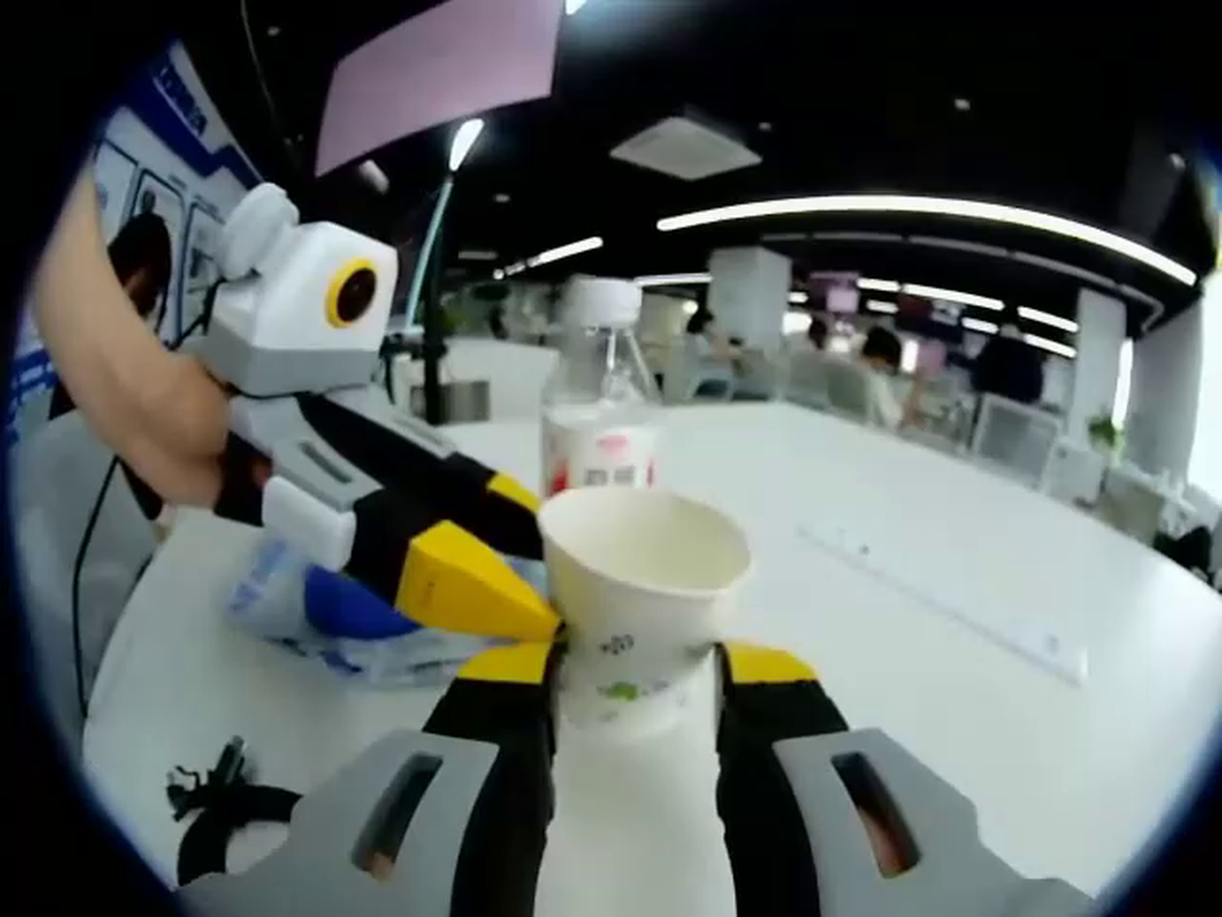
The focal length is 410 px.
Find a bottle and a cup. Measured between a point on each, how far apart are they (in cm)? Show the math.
Bottle: at (600, 392), depth ≈ 17.7 cm
Cup: at (646, 564), depth ≈ 15.5 cm
Gap in the image plane ≈ 7.4 cm
Depth gap = 17.7 - 15.5 = 2.2 cm
Straight-line distance = sqrt(gap in the image plane^2 + depth gap^2) = sqrt(7.4^2 + 2.2^2) = 7.7 cm
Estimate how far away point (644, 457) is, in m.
0.19
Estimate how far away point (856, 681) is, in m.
0.17
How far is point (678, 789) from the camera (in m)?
0.12
